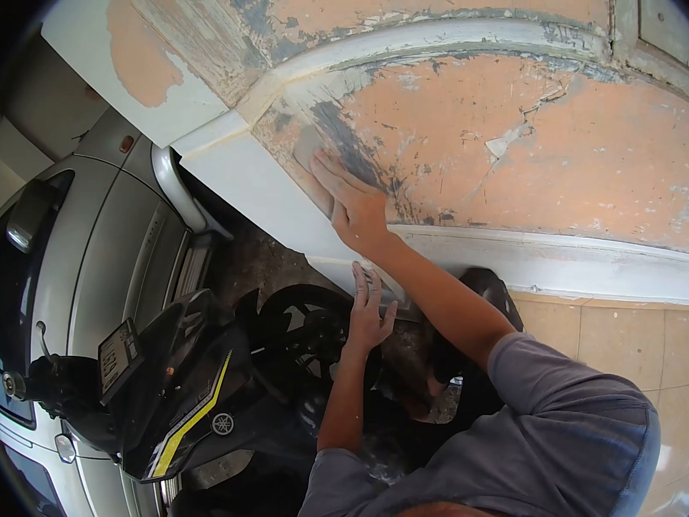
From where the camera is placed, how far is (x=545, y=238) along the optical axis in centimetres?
35.5

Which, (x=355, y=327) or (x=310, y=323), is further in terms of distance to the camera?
(x=310, y=323)

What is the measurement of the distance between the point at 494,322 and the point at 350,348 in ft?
0.894

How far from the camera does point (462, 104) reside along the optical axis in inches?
8.03

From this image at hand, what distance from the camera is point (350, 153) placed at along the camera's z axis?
0.326 meters

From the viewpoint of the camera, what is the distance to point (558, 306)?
0.565m

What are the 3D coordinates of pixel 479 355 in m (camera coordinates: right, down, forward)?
(0.189, 0.135, 0.320)

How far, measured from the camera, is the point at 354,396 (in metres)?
0.444

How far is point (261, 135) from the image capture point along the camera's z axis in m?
0.227

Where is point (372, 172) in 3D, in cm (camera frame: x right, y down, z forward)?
(3.8, -11.8, 35.2)

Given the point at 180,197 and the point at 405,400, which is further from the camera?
the point at 180,197

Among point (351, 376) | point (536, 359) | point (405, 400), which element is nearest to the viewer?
point (536, 359)

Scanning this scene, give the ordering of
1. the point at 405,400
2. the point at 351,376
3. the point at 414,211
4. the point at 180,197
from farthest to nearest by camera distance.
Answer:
1. the point at 180,197
2. the point at 405,400
3. the point at 351,376
4. the point at 414,211

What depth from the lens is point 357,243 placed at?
0.333m

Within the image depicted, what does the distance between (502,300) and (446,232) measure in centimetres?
19.3

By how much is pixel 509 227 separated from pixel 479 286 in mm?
170

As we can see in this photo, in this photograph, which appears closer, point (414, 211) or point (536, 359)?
point (536, 359)

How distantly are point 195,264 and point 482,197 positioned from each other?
120.0 cm

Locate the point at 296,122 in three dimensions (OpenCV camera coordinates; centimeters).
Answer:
(-5.5, -15.2, 26.7)

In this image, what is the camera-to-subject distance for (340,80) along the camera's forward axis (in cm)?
22.1

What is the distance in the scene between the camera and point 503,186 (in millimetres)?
291

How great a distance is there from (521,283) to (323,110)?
571 millimetres

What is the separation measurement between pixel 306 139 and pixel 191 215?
999 mm
